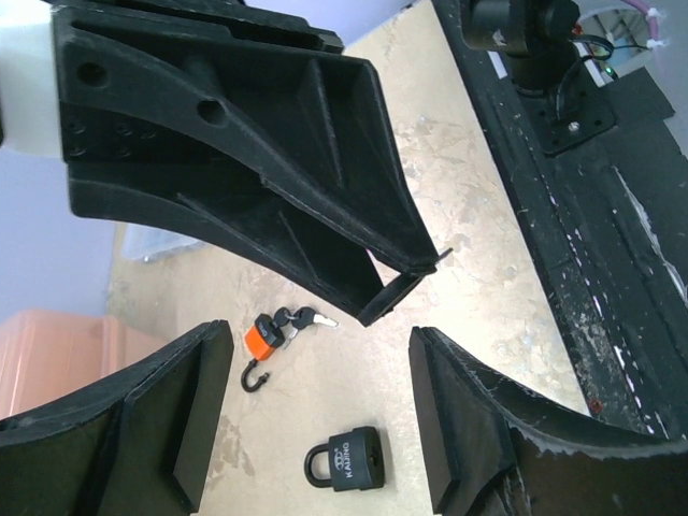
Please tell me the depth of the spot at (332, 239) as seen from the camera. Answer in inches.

6.6 in.

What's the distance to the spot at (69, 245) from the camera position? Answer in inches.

32.2 in.

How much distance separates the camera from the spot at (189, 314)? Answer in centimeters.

69.3 cm.

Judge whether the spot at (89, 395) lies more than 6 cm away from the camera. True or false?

True.

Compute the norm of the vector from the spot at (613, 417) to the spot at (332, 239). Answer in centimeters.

32.1 cm.

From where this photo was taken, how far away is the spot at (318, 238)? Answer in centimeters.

16.8 cm.

